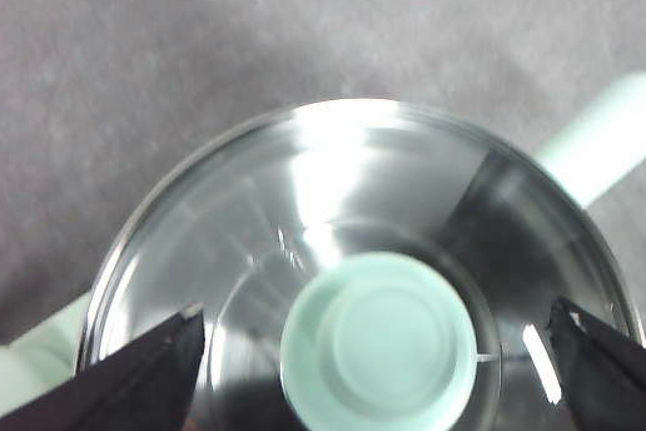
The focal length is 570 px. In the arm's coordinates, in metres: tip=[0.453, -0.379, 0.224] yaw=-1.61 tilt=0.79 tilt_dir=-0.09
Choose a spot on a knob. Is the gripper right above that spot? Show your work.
Knob: at (381, 355)
Where the gripper would land: (383, 318)
Offset right in the picture ≈ -0.001 m
Offset up in the picture ≈ -0.008 m
Picture right, in the arm's axes = (cos(yaw), sin(yaw)) = (cos(-1.61), sin(-1.61)) = (-0.039, -0.999)
Picture up, in the arm's axes = (-sin(yaw), cos(yaw)) = (0.999, -0.039)
Move = offset right · picture right + offset up · picture up = -0.001 · (-0.039, -0.999) + (-0.008) · (0.999, -0.039) = (-0.008, 0.001) m
Target = tip + move = (0.453, -0.379) + (-0.008, 0.001) = (0.445, -0.378) m
Length of the move = √((-0.008)² + 0.001²) = 0.008 m
Lined up (within 0.02 m)? 0.008 < 0.02, so yes
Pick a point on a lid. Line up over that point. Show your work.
Lid: at (333, 183)
Where the gripper would land: (383, 318)
Offset right in the picture ≈ -0.013 m
Offset up in the picture ≈ 0.057 m
Picture right, in the arm's axes = (cos(yaw), sin(yaw)) = (cos(-1.61), sin(-1.61)) = (-0.039, -0.999)
Picture up, in the arm's axes = (-sin(yaw), cos(yaw)) = (0.999, -0.039)
Move = offset right · picture right + offset up · picture up = -0.013 · (-0.039, -0.999) + 0.057 · (0.999, -0.039) = (0.057, 0.011) m
Target = tip + move = (0.453, -0.379) + (0.057, 0.011) = (0.510, -0.368) m
Length of the move = √(0.057² + 0.011²) = 0.058 m
Already lined up (within 0.02 m)? 0.058 ≥ 0.02, so no
